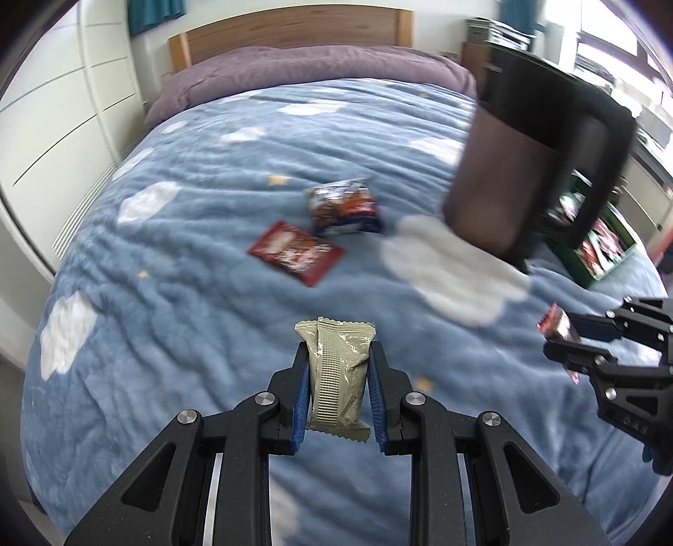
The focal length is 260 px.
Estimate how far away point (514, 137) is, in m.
0.161
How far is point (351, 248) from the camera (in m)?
0.263
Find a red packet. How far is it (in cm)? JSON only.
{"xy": [294, 251], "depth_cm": 25.6}
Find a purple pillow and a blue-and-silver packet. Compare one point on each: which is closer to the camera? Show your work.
Purple pillow: pixel (316, 71), depth ≈ 81.3 cm
Blue-and-silver packet: pixel (345, 206), depth ≈ 25.4 cm
Compare the depths: 25.4 < 81.3
Answer: blue-and-silver packet
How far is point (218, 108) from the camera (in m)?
0.692
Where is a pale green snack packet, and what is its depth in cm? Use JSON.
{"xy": [336, 378], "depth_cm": 10.1}
